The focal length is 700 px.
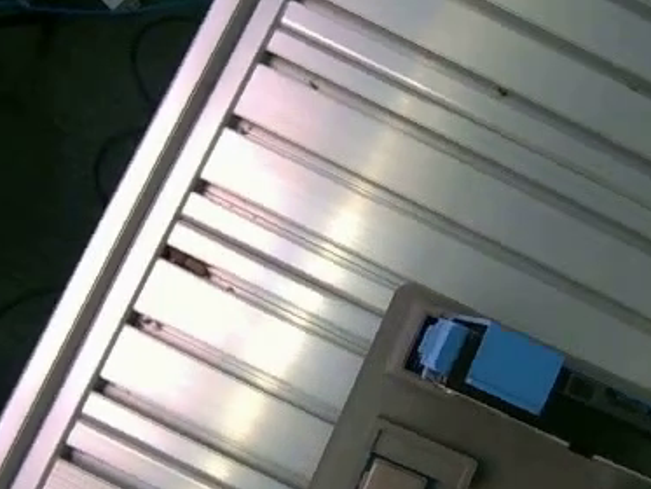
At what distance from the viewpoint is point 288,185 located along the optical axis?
0.39 meters

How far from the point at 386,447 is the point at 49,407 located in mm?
185

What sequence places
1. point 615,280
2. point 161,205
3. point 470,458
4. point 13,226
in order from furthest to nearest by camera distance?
point 13,226 → point 161,205 → point 615,280 → point 470,458

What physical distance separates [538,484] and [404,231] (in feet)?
0.50

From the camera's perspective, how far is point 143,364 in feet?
1.26

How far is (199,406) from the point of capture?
1.239ft

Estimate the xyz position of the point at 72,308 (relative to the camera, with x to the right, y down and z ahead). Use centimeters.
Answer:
(-13.5, 3.5, 39.0)

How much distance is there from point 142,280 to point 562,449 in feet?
0.80

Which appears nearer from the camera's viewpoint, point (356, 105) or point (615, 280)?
point (615, 280)

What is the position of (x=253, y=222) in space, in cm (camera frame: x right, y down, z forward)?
(-3.8, -1.1, 38.9)

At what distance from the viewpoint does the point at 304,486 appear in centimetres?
36.6

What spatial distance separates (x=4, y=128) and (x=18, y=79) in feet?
0.29

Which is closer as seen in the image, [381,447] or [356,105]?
[381,447]

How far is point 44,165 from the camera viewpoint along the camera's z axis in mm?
1293

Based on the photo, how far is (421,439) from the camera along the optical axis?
34.5 centimetres

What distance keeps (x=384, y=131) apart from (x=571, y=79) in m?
0.11

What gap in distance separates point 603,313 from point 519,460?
0.09m

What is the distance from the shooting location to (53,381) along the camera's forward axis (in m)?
0.39

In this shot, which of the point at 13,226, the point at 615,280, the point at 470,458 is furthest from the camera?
the point at 13,226

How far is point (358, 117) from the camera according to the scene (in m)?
0.39

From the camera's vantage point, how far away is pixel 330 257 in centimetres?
38.3

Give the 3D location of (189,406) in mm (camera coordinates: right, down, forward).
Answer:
(-73, 87, 378)
